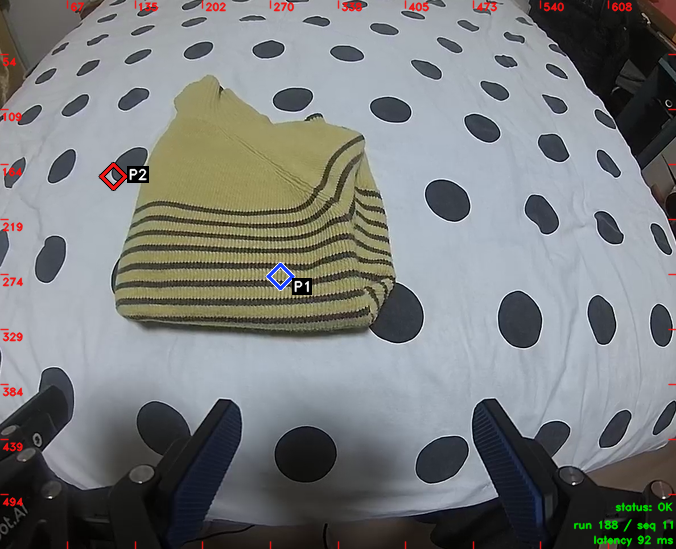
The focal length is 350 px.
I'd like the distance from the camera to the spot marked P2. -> 0.404 metres.
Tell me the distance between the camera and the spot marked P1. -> 0.306 metres.
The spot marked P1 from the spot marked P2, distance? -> 0.317 metres.
